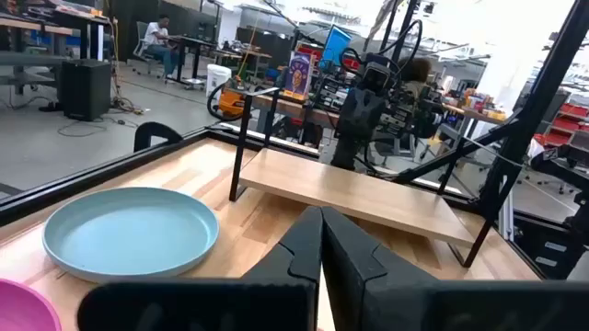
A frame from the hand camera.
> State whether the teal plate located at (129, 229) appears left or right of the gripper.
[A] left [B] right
A
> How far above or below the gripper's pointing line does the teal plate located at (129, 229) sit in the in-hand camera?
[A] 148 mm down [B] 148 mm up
A
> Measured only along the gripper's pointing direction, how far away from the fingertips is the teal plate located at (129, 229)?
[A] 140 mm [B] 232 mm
B
